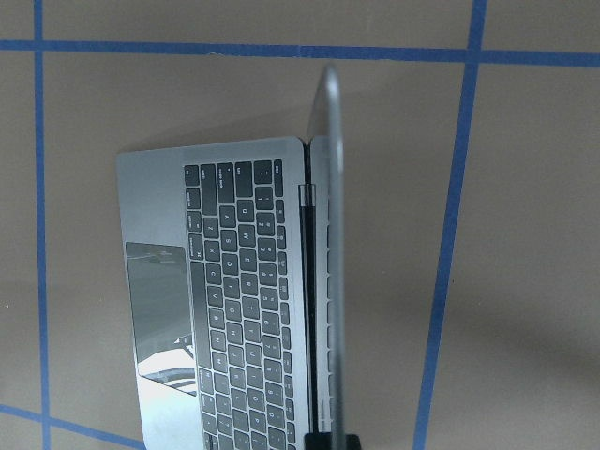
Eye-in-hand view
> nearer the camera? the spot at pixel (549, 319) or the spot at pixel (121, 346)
spot at pixel (549, 319)
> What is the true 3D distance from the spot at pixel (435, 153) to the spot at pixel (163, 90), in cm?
24.6
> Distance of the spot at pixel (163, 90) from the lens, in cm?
39.6
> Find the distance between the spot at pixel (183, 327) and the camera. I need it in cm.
41.6
